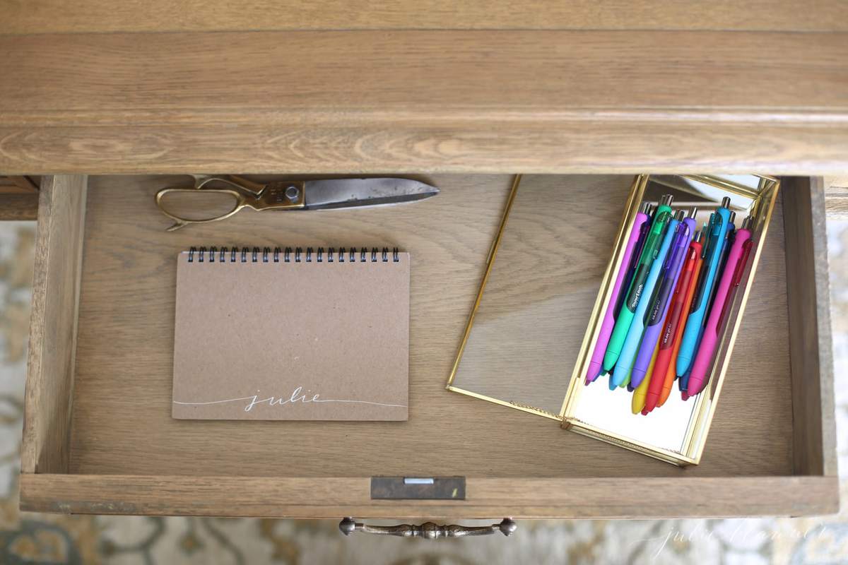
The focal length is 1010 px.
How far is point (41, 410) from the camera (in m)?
0.69
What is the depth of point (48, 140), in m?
0.65
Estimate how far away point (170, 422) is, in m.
0.74
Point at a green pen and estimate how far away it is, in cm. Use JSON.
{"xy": [637, 282], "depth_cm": 73.5}
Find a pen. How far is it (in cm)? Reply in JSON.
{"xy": [674, 328], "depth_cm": 73.1}
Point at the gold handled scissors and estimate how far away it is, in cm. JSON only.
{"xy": [293, 195], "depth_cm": 75.7}
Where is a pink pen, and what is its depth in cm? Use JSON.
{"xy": [616, 292], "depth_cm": 73.6}
